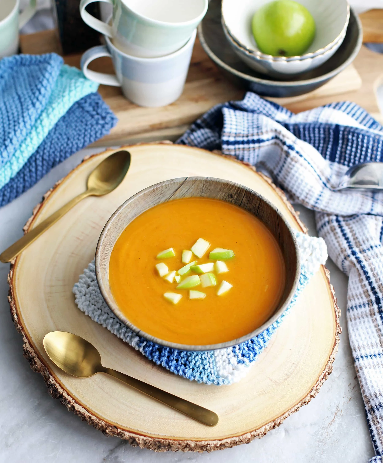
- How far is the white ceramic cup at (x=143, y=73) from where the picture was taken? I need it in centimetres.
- Its depth is about 70.7 cm.
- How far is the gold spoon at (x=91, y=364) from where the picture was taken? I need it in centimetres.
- Its depth is about 56.9 cm.
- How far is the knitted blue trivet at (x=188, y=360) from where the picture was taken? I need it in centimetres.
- Its depth is about 57.1 cm.
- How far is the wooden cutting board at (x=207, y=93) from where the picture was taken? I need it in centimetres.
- Its depth is about 78.0 cm.
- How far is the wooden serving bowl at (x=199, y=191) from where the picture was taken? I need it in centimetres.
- Its depth is about 61.0 cm.
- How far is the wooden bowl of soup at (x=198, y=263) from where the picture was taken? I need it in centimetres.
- Its depth is about 58.3 cm.
